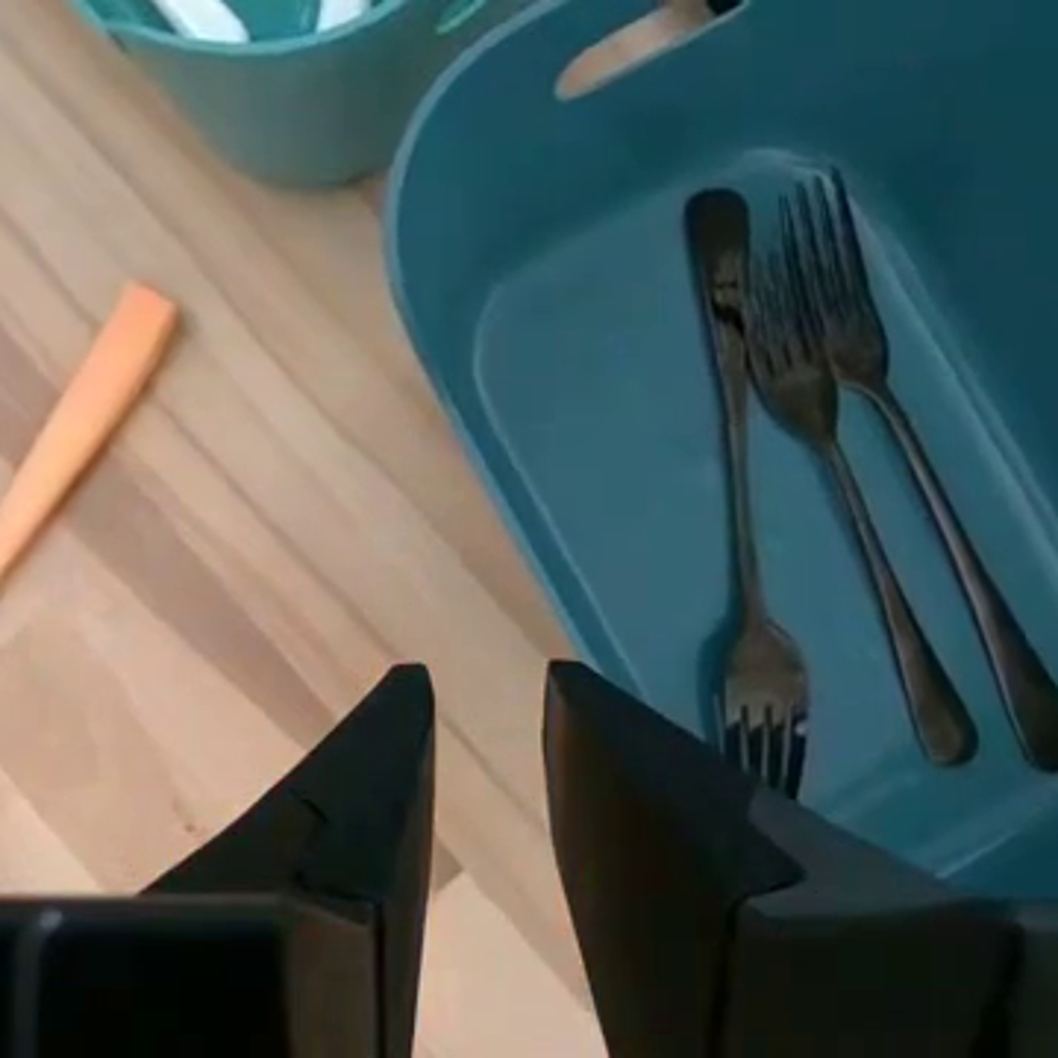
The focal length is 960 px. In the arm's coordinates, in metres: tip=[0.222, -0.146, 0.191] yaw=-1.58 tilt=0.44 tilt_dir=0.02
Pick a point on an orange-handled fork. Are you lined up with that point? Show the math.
Orange-handled fork: at (36, 501)
Where the gripper would land: (453, 644)
Gap right in the image ≈ -0.131 m
Gap up in the image ≈ 0.045 m
Image right, in the arm's axes = (cos(yaw), sin(yaw)) = (cos(-1.58), sin(-1.58)) = (-0.009, -1.000)
Image up, in the arm's axes = (-sin(yaw), cos(yaw)) = (1.000, -0.009)
Move = gap right × image right + gap up × image up = -0.131 × (-0.009, -1.000) + 0.045 × (1.000, -0.009) = (0.046, 0.131) m
Target = tip + move = (0.222, -0.146) + (0.046, 0.131) = (0.268, -0.015) m
Distance to move = √(0.046² + 0.131²) = 0.139 m
Lined up (within 0.02 m)? 0.139 ≥ 0.02, so no
